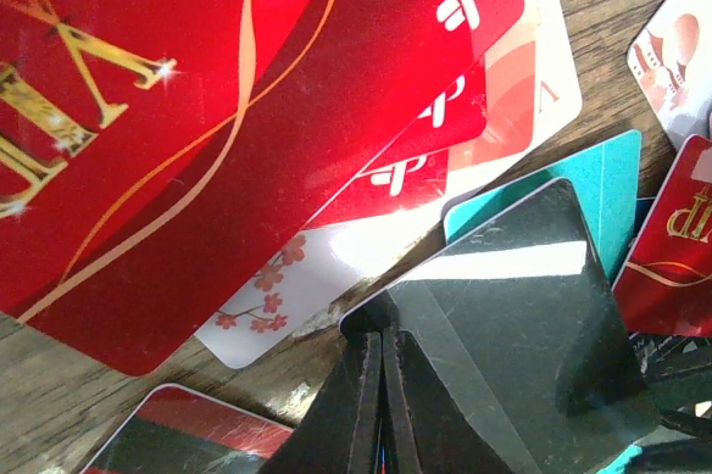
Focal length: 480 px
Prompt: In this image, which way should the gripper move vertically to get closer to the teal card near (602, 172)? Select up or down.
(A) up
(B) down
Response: (A)

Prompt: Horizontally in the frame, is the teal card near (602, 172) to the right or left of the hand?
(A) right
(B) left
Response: (A)

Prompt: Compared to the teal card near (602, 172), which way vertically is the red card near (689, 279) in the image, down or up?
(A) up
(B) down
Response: (B)

